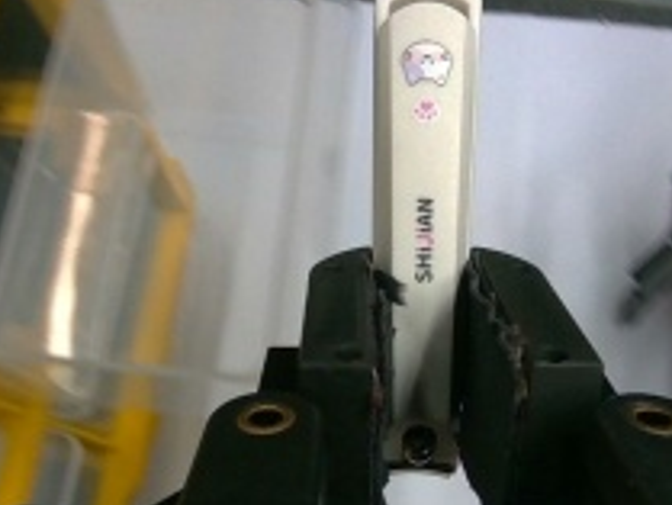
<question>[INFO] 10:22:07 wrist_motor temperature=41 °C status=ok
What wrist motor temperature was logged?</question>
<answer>41 °C</answer>
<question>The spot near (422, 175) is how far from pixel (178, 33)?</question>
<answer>about 162 millimeters</answer>
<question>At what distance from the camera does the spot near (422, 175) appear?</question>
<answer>about 90 millimeters</answer>
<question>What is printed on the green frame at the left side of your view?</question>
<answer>The frame on the left is yellow, not green.</answer>
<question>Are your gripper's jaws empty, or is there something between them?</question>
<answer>Something is between them</answer>
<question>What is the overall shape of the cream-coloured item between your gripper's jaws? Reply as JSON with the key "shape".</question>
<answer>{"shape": "long and narrow"}</answer>
